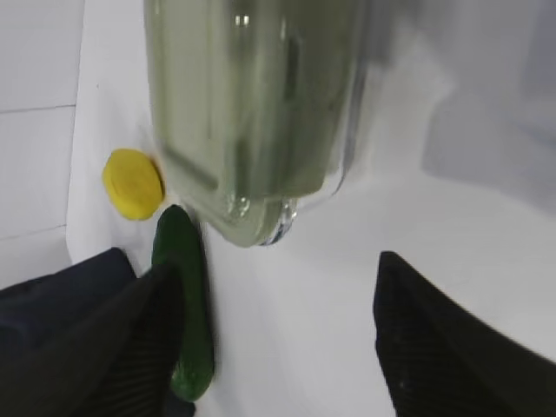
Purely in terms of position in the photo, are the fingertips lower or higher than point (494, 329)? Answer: higher
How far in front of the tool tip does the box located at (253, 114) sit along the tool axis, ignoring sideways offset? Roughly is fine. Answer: 0.03 metres
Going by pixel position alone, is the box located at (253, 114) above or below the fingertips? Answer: above
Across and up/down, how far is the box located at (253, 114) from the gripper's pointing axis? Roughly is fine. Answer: left: 0.01 metres / up: 0.04 metres
